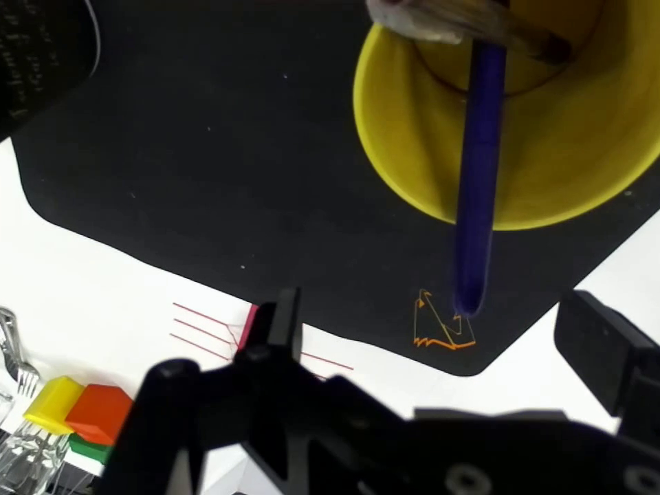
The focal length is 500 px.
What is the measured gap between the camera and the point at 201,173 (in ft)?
1.02

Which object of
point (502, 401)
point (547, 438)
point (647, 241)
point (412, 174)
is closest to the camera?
point (547, 438)

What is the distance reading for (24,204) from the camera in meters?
0.38

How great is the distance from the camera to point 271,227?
1.077 ft

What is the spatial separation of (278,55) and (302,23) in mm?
21

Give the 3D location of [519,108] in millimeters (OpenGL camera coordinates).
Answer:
(74, 55, -194)

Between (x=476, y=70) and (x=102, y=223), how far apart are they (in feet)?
1.02

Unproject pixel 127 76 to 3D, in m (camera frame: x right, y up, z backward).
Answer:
(-0.111, 0.094, -0.277)

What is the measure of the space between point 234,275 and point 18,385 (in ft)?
1.47

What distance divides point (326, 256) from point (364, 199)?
57 millimetres

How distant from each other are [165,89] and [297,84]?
77 mm

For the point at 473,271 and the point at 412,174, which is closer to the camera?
the point at 473,271

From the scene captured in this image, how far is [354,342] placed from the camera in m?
0.40

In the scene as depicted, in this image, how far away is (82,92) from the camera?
29.3 centimetres

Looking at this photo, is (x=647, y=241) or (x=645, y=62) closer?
(x=645, y=62)

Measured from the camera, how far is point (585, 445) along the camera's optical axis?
0.09m

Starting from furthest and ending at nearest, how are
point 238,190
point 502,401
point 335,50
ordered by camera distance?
1. point 502,401
2. point 238,190
3. point 335,50

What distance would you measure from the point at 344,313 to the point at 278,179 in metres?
0.12

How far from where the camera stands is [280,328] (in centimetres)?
12.9

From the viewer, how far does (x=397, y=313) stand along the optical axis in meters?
0.36

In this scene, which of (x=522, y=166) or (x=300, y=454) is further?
(x=522, y=166)

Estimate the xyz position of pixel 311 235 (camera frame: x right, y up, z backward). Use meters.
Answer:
(-0.012, 0.008, -0.324)

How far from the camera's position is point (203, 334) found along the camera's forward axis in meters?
0.45
